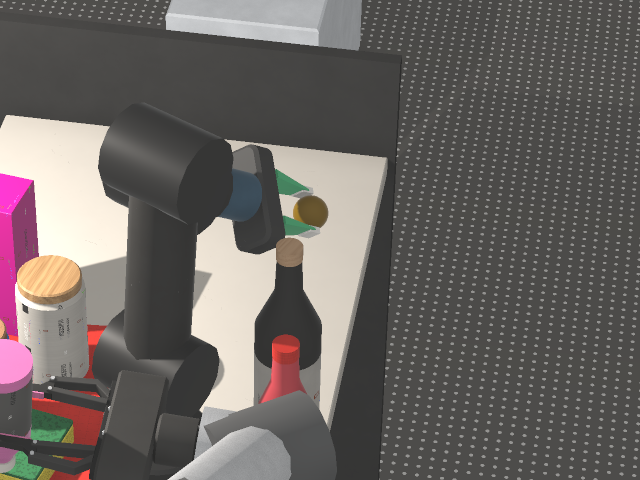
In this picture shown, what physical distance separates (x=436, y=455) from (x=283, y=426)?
4.950ft

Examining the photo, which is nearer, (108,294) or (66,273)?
(66,273)

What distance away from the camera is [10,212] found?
2.83 metres

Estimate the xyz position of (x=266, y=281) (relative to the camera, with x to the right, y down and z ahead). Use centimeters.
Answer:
(-6.8, 5.3, 304.3)

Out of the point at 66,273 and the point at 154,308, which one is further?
the point at 66,273

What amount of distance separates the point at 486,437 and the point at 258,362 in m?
1.35

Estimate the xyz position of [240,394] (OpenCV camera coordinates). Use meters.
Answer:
(-0.095, 0.185, 2.880)

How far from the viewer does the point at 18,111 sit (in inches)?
129.81

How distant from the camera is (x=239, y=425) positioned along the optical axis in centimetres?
247.5

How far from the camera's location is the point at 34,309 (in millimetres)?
2793

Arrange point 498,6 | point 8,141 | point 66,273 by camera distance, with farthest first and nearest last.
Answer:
point 498,6 > point 8,141 > point 66,273

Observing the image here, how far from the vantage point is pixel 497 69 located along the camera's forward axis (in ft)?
15.81

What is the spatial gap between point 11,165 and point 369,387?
65.3 cm

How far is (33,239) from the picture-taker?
2.92 metres

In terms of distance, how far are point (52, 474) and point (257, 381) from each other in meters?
0.26

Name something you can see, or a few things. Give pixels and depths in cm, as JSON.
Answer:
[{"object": "ball", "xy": [311, 211], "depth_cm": 285.8}]

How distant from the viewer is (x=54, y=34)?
10.517 feet

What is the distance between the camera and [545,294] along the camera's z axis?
4.28m
